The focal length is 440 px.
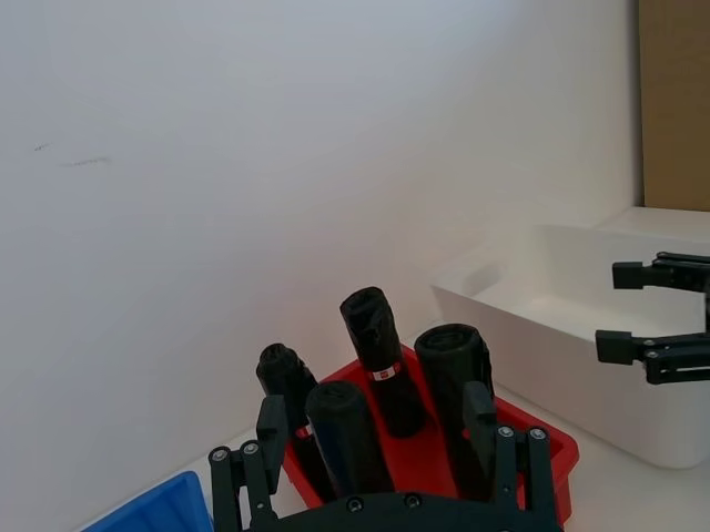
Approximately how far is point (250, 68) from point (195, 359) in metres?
0.324

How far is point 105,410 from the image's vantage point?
44.7cm

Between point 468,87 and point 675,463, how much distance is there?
494mm

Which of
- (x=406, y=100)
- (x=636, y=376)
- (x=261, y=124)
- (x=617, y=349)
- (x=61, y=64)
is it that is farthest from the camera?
(x=406, y=100)

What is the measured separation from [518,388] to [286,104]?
0.396 metres

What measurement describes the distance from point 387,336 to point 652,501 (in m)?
0.236

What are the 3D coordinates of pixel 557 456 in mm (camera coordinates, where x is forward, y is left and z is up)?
(304, -141, -138)

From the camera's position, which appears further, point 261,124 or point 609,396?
point 261,124

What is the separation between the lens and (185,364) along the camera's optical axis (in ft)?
1.576

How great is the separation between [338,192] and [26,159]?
313 mm

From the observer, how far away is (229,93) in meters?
0.459

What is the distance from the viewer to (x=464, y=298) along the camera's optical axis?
456 millimetres

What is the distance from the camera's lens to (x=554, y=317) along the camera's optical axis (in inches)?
22.38

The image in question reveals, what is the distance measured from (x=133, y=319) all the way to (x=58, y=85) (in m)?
0.229

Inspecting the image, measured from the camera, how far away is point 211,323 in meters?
0.487

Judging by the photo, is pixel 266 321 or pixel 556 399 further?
pixel 266 321

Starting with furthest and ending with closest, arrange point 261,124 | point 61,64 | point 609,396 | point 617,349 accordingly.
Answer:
1. point 261,124
2. point 61,64
3. point 609,396
4. point 617,349

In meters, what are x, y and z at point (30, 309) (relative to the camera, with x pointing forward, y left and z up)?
(0.402, 0.303, -0.047)

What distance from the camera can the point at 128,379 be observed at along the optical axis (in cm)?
45.3

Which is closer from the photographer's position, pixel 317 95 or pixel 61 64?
pixel 61 64

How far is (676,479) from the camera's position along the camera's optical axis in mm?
336

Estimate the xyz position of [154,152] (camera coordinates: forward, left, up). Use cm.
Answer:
(43.4, 20.2, 10.7)

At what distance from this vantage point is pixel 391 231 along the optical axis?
23.10 inches
